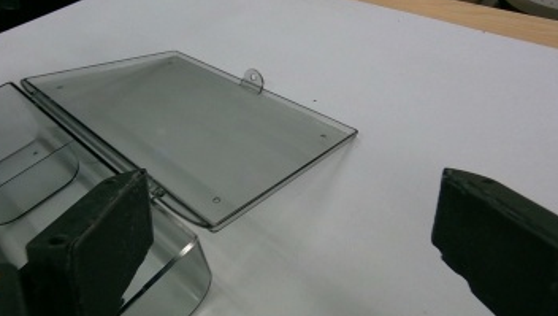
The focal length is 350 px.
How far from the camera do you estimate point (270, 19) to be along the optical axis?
13.18 inches

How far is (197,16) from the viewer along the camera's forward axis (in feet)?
1.16

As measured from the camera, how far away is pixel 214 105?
0.819 feet

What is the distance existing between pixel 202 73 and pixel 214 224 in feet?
0.48

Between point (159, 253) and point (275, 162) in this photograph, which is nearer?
point (159, 253)

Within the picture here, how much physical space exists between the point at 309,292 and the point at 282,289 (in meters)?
0.01

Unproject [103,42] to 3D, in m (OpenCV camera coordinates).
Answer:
(-0.172, -0.114, 0.330)

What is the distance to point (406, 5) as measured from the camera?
1.234ft

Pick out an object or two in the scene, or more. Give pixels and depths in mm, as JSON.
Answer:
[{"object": "lid", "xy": [189, 123], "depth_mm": 237}]

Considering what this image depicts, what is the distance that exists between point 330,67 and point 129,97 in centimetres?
15.9

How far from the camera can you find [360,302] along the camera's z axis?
5.88 inches

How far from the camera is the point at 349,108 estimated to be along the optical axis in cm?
23.7

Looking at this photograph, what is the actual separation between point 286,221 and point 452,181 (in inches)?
4.24

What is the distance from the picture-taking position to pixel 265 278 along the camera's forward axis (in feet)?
0.52

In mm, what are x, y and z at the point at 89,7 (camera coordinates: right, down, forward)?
(-222, -176, 392)

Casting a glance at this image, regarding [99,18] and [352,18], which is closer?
[352,18]

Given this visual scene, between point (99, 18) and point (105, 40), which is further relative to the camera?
point (99, 18)

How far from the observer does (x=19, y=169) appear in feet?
0.71
